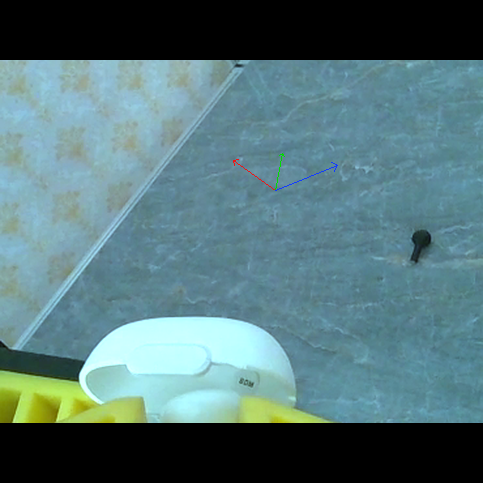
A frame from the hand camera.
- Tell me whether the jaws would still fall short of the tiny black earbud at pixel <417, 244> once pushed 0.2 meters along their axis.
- yep
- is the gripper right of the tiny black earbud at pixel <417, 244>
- nope
